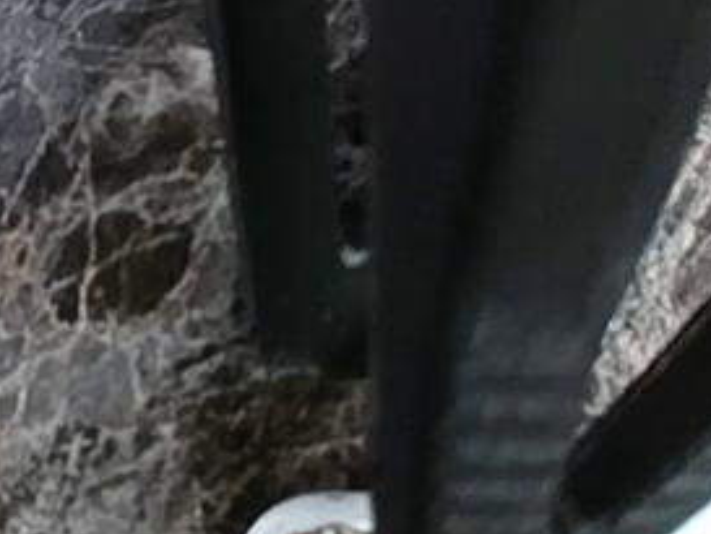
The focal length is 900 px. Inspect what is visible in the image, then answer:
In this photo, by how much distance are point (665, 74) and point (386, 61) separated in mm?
13

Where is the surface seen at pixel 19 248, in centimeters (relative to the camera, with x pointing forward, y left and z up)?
(11.2, 4.4, 0.2)

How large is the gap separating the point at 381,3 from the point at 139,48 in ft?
0.29

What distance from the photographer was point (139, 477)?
10.7 centimetres

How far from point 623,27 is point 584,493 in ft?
0.13

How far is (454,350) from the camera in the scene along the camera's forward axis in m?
0.04

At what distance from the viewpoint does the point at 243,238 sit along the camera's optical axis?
0.09 meters

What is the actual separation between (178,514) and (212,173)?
4.4cm

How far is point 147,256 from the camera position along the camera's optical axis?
113 mm

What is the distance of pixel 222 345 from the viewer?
112 millimetres

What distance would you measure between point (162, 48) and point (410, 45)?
9.0 cm

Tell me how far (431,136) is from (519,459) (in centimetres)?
2.1

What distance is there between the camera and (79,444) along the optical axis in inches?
4.24

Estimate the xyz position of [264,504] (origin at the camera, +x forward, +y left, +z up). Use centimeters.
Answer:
(10.8, 1.1, -2.9)

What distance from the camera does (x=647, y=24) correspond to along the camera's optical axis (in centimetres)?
2.9

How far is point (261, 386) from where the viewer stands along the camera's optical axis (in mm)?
111

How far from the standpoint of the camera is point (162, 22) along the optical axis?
0.394 feet

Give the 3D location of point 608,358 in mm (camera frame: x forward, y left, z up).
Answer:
(115, -33, -12)
